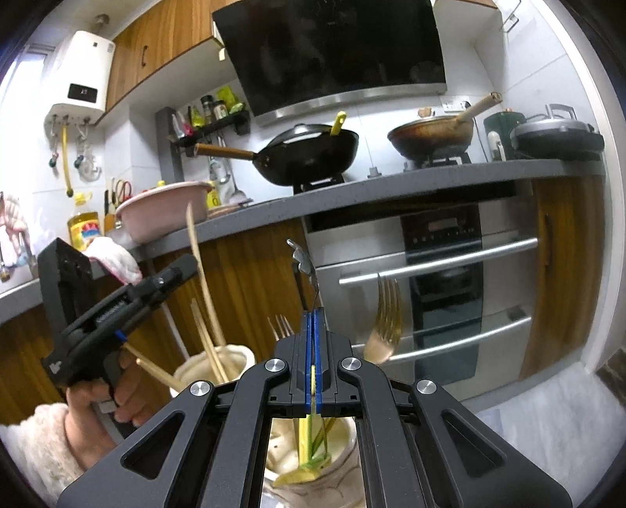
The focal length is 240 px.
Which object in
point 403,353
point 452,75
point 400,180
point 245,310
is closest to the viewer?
point 400,180

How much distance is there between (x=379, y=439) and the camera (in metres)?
0.048

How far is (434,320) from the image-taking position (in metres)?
0.510

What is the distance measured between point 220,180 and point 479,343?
3.908 feet

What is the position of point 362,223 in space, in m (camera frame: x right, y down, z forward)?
(0.100, -0.073, 0.486)

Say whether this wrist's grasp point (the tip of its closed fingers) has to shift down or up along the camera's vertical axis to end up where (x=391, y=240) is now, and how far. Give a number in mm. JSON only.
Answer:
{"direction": "up", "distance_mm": 75}

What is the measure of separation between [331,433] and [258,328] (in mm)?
464

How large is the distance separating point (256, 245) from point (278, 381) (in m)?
0.473

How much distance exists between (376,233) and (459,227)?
190mm

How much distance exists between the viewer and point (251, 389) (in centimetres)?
6.8

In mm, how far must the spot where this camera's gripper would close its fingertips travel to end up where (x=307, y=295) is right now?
407

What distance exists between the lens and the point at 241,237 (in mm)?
531

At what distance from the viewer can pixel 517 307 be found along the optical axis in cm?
46.2

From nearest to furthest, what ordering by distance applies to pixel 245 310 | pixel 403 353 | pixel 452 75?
pixel 403 353 → pixel 245 310 → pixel 452 75

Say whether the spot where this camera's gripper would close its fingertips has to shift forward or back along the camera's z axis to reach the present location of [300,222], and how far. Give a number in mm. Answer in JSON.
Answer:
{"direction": "forward", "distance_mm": 378}

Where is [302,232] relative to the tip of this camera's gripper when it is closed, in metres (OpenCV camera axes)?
(-0.025, -0.091, 0.380)

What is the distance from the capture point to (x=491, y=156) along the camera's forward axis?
73.4 centimetres

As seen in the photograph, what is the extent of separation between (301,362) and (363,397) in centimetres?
3.0

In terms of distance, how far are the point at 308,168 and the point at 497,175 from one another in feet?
1.652

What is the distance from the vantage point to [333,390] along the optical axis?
0.240 feet

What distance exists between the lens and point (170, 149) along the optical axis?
3.254 ft

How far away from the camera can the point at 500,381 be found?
52.2cm

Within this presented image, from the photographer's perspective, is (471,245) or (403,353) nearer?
(471,245)

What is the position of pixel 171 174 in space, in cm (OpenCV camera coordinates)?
(-72.2, -42.7, 102.3)

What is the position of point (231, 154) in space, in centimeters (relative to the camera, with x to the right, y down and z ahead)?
(-21.8, -27.6, 57.4)

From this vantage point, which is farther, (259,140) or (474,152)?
(259,140)
